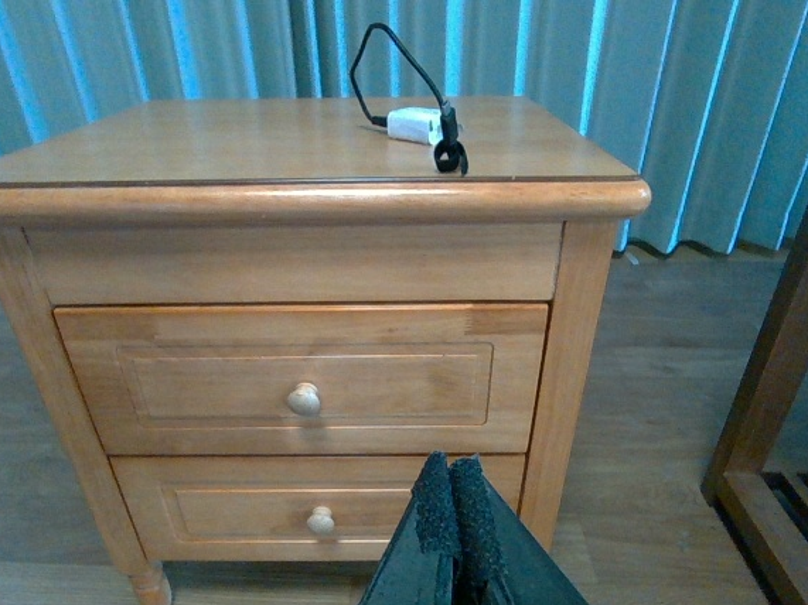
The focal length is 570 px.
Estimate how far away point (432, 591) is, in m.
0.067
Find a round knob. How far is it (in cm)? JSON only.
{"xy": [302, 402], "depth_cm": 42.9}
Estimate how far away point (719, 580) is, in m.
0.655
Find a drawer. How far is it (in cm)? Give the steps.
Pixel: (195, 380)
Opposite edges: (80, 382), (538, 378)
Size in pixels = √((538 - 80)² + (382 - 378)²) = 458 px
True size ≈ 36.1 cm
Distance from the camera = focal length × true size / size in pixels = 570 × 36.1 / 458 = 44.9 cm
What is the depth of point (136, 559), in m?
0.565
